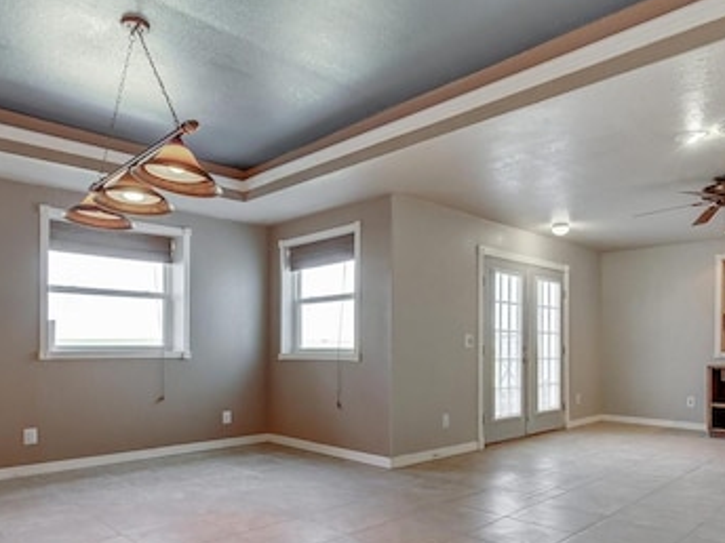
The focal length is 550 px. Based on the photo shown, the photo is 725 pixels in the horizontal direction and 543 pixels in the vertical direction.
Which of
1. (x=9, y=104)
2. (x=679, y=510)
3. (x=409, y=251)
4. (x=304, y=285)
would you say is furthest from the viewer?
(x=304, y=285)

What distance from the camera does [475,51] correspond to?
3348 mm

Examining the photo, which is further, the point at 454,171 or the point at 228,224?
the point at 228,224

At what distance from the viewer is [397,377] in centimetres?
503

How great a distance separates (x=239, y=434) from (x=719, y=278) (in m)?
6.30

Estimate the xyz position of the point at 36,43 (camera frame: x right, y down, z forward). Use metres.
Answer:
(-1.83, -1.26, 3.38)

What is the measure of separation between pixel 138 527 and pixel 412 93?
3341 mm

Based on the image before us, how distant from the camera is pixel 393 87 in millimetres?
3824

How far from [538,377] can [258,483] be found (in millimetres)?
3879

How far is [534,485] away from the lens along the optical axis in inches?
165

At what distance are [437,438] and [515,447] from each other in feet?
3.53

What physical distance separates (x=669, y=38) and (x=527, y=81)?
29.6 inches

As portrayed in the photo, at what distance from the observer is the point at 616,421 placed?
759cm

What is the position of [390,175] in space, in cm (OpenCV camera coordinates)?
(25, -76, 470)

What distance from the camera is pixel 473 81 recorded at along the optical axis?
3.57 metres

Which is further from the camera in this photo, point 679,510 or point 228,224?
point 228,224

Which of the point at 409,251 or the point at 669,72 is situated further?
the point at 409,251

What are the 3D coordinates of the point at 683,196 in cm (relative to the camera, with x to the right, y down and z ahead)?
(305, -68, 522)

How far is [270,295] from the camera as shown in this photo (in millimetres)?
6475

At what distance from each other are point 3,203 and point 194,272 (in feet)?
5.77

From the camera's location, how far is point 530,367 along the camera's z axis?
6570 millimetres

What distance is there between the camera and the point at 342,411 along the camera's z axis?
5.43 meters

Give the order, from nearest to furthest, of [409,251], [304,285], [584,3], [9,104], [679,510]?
[584,3], [679,510], [9,104], [409,251], [304,285]
